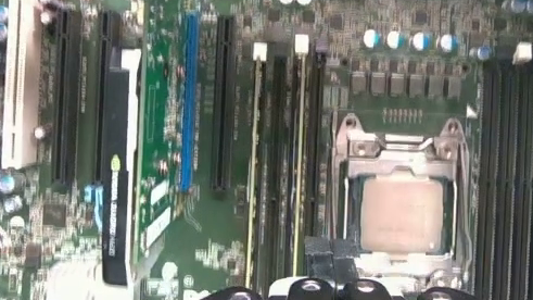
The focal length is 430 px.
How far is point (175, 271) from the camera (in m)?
0.227
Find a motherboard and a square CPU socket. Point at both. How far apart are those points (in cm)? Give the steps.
Motherboard: at (191, 104), depth ~ 22.2 cm
Square CPU socket: at (402, 219), depth ~ 22.5 cm
Offset across the image ~ 12.5 cm
Depth offset = 22.5 - 22.2 = 0.3 cm
Total distance = sqrt(offset across the image**2 + depth offset**2) = sqrt(12.5**2 + 0.3**2) = 12.5 cm
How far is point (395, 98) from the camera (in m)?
0.232
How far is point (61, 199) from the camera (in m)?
0.224
